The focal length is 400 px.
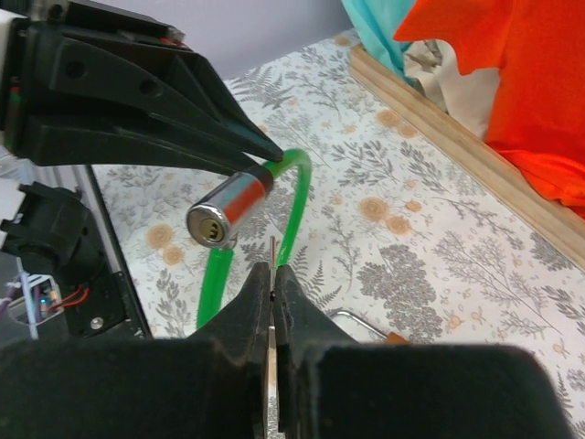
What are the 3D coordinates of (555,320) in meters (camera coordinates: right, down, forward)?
(0.301, 0.116, 0.461)

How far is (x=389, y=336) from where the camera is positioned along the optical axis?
18.00 inches

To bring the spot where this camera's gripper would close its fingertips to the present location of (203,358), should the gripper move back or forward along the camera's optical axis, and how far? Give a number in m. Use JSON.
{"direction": "back", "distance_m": 0.115}

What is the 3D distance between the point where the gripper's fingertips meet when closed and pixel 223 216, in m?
0.032

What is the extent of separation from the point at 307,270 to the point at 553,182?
31.6 cm

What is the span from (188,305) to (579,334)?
0.456 m

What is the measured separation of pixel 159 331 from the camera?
478 millimetres

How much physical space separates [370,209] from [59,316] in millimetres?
436

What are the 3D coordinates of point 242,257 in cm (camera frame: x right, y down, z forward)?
(-6.7, 5.1, 52.7)

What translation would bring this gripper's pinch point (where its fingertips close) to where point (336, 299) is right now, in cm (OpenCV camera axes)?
(6.1, 7.9, 34.0)

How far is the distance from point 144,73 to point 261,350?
0.145 meters

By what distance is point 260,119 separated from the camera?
0.668 m

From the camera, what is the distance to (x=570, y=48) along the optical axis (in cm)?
41.3

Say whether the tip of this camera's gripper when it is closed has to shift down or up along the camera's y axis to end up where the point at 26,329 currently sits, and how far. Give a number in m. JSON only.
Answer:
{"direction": "down", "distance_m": 0.121}

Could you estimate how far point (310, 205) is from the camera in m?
0.567

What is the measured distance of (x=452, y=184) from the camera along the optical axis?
1.878 feet

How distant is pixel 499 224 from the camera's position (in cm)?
53.2

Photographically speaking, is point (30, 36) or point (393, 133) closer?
point (30, 36)

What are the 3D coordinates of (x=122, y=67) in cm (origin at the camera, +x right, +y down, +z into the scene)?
(-7.2, -6.5, 16.5)

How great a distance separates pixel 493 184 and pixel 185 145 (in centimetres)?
47.7

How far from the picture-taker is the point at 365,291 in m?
0.492

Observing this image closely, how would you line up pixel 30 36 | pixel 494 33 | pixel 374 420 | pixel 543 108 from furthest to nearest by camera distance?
pixel 543 108 → pixel 494 33 → pixel 30 36 → pixel 374 420

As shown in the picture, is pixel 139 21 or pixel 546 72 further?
pixel 546 72

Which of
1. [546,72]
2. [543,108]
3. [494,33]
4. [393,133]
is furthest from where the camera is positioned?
[393,133]

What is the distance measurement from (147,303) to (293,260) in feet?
0.645

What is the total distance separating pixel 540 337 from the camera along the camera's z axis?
0.452m

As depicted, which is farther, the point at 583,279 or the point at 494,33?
the point at 583,279
